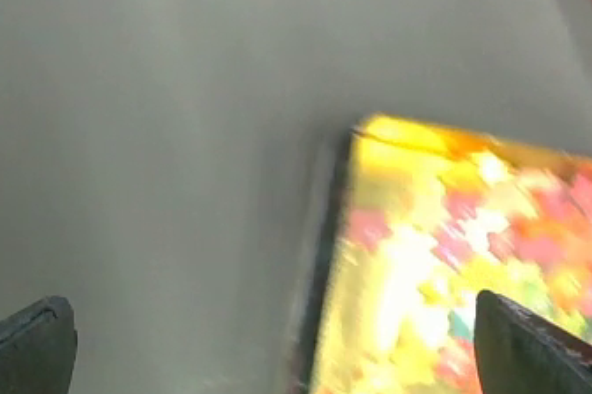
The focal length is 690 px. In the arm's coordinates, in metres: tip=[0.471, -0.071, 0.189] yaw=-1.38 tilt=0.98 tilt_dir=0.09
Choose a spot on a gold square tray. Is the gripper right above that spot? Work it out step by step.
Gold square tray: pixel (522, 153)
Going straight down, the gripper lands at: (221, 302)
Offset right in the picture ≈ 0.137 m
Offset up in the picture ≈ 0.067 m
Picture right, in the arm's axes = (cos(yaw), sin(yaw)) = (cos(-1.38), sin(-1.38)) = (0.190, -0.982)
Picture up, in the arm's axes = (-sin(yaw), cos(yaw)) = (0.982, 0.190)
Move = offset right × picture right + offset up × picture up = 0.137 × (0.190, -0.982) + 0.067 × (0.982, 0.190) = (0.092, -0.122) m
Goal = tip + move = (0.471, -0.071) + (0.092, -0.122) = (0.563, -0.193) m
Distance to move = √(0.092² + (-0.122)²) = 0.153 m
Lined up (within 0.02 m)? 0.153 ≥ 0.02, so no
